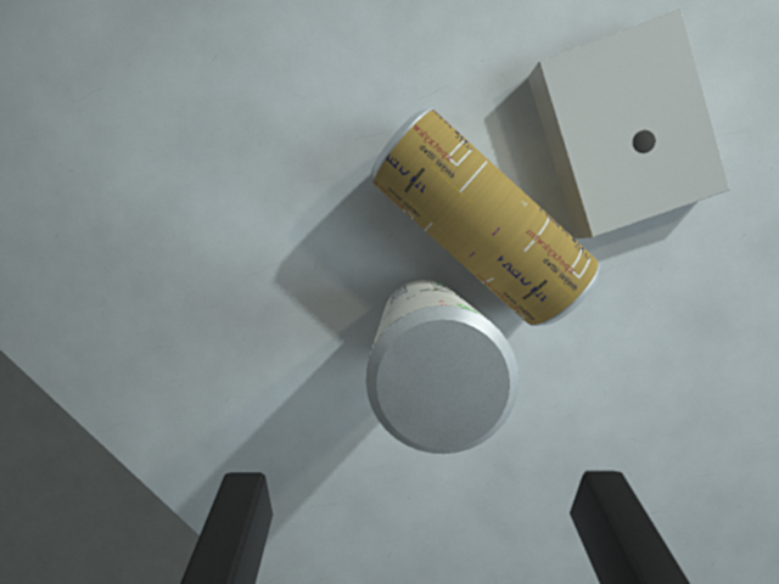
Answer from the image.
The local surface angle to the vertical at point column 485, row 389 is 90°.
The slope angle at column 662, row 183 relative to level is 0°.
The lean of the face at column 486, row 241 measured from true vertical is 65°.
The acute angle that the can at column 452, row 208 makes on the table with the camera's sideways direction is 42°.
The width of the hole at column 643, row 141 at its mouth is 1.3 centimeters.
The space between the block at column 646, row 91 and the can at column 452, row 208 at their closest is 1.1 centimeters.
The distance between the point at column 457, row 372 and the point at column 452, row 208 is 10.5 centimeters.
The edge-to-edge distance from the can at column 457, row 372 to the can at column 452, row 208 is 1.6 centimeters.
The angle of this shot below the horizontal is 84°.
